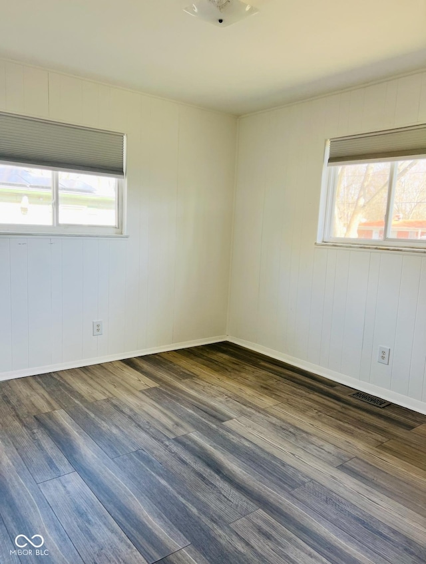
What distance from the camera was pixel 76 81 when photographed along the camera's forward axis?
3.18 meters

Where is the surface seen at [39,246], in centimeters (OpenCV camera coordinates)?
(-135, -28, 317)

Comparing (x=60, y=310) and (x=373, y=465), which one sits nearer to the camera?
(x=373, y=465)

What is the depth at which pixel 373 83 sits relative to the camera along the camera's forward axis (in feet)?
9.91

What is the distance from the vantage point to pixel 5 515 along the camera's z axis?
1.71 metres

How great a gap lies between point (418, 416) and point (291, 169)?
225cm

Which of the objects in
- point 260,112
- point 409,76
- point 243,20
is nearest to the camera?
point 243,20

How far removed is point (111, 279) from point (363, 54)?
2.53m

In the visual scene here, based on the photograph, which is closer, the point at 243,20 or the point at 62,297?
the point at 243,20

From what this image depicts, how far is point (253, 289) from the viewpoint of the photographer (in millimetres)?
4156

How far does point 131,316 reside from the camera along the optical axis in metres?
3.76

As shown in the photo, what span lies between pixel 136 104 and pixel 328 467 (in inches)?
123

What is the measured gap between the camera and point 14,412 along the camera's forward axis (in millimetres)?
2615

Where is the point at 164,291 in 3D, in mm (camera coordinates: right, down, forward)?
(-474, 93, 3938)

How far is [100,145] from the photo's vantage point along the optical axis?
3.38m

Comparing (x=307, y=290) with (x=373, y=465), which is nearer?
(x=373, y=465)

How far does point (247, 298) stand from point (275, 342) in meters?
0.56

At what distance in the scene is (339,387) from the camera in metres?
3.28

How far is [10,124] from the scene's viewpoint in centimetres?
297

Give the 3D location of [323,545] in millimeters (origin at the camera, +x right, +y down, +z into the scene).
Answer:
(445, 1056, 1632)

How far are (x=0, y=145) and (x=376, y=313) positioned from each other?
121 inches

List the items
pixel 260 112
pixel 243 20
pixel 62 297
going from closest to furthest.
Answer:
pixel 243 20 < pixel 62 297 < pixel 260 112

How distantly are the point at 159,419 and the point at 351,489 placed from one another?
3.97ft
